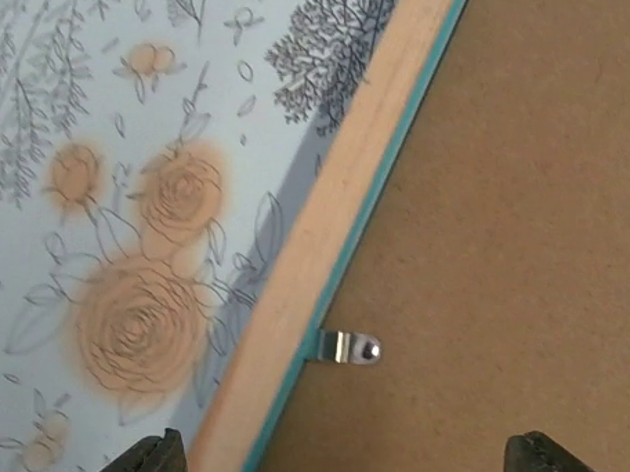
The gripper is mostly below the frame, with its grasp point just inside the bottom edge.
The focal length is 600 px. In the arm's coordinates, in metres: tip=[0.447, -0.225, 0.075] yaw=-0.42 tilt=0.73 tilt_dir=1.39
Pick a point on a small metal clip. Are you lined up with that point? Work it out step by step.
Small metal clip: at (343, 347)
Spot straight below the gripper: (391, 448)
Error right in the image ≈ -0.010 m
Error up in the image ≈ 0.025 m
Image right, in the arm's axes = (cos(yaw), sin(yaw)) = (cos(-0.42), sin(-0.42)) = (0.913, -0.408)
Image up, in the arm's axes = (-sin(yaw), cos(yaw)) = (0.408, 0.913)
Move = error right · image right + error up · image up = -0.010 · (0.913, -0.408) + 0.025 · (0.408, 0.913) = (0.001, 0.027) m
Target = tip + move = (0.447, -0.225) + (0.001, 0.027) = (0.448, -0.198) m
Distance to move = √(0.001² + 0.027²) = 0.027 m
Lined up (within 0.02 m)? 0.027 ≥ 0.02, so no
